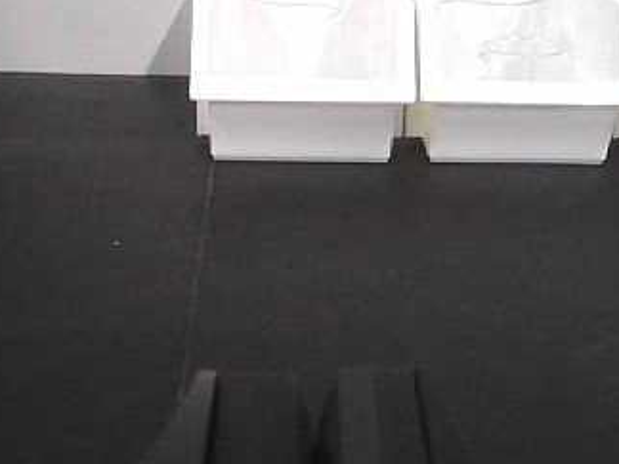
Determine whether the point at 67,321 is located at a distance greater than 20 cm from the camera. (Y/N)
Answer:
Y
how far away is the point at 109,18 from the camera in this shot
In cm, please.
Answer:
83.3
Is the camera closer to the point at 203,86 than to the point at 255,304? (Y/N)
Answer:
N
